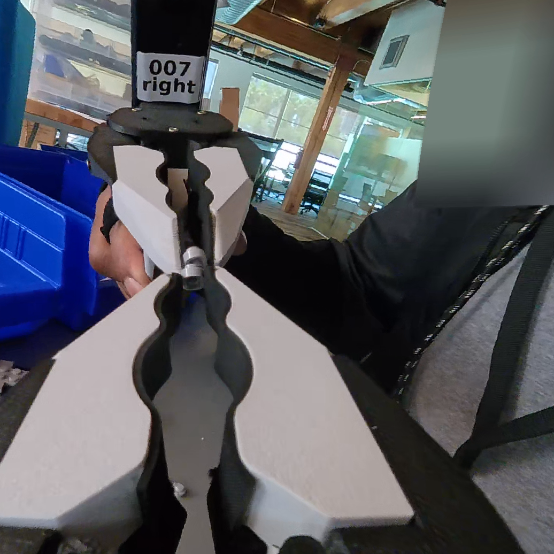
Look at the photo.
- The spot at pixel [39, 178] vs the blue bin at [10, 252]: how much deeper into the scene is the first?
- It's 0.229 metres farther away.
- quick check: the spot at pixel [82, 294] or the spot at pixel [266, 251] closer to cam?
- I'd say the spot at pixel [82, 294].
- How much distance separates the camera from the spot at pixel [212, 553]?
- 0.201 metres from the camera.
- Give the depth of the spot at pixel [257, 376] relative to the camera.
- It's 0.089 metres away.
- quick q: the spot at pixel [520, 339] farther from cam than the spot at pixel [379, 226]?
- No.
